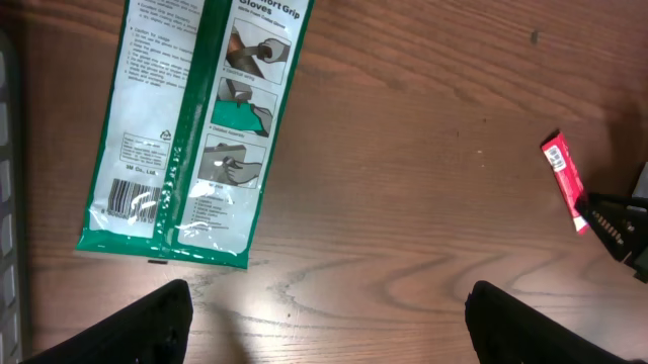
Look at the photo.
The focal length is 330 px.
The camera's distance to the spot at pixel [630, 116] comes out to 439mm.
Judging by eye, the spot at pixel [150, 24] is 248mm from the camera.
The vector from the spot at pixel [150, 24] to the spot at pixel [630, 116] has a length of 577mm.
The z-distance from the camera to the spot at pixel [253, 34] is 269mm.
